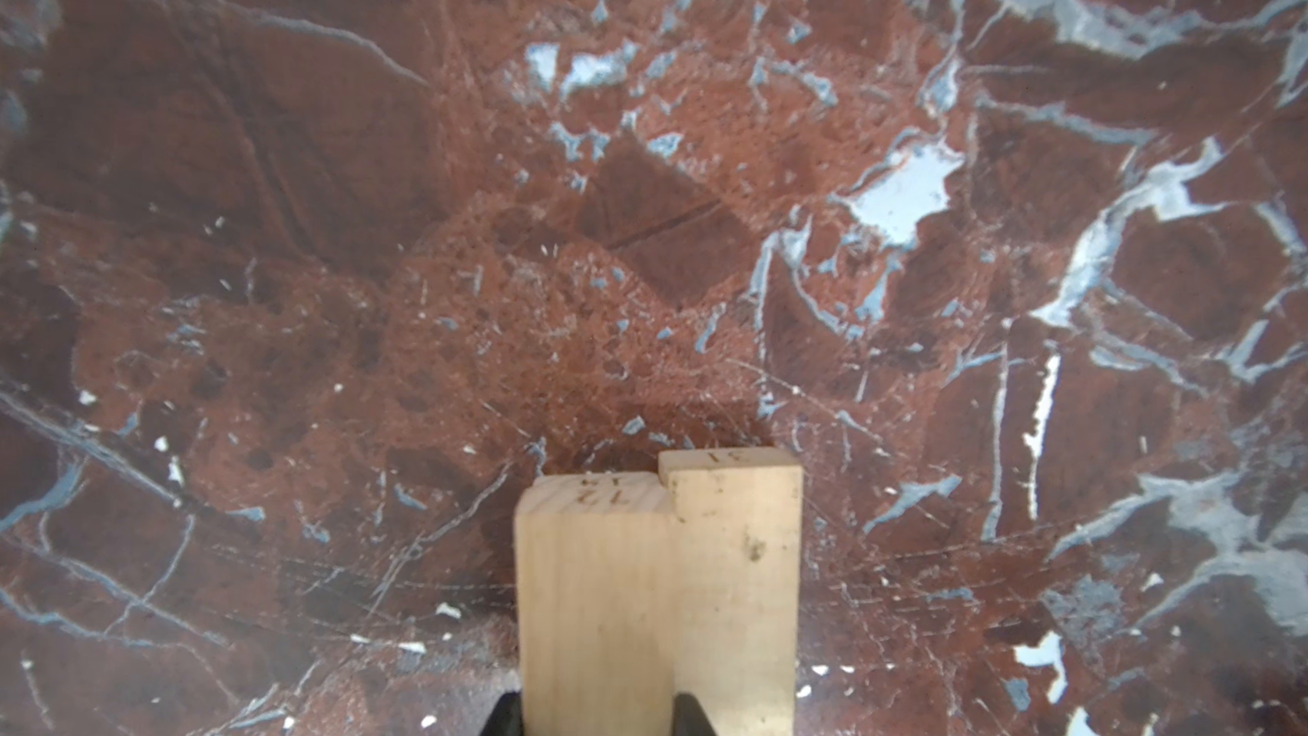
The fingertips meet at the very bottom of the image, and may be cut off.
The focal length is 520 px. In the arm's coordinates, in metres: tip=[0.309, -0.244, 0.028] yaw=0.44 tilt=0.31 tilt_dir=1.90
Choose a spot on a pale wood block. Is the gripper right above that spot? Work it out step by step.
Pale wood block: at (596, 525)
Spot straight below the gripper: (601, 731)
Error right in the image ≈ -0.001 m
Error up in the image ≈ 0.040 m
Image right, in the arm's axes = (cos(yaw), sin(yaw)) = (cos(0.44), sin(0.44)) = (0.905, 0.426)
Image up, in the arm's axes = (-sin(yaw), cos(yaw)) = (-0.426, 0.905)
Move = error right · image right + error up · image up = -0.001 · (0.905, 0.426) + 0.040 · (-0.426, 0.905) = (-0.018, 0.036) m
Goal = tip + move = (0.309, -0.244) + (-0.018, 0.036) = (0.291, -0.208) m
Length of the move = √((-0.018)² + 0.036²) = 0.040 m
Lined up (within 0.02 m)? 0.040 ≥ 0.02, so no
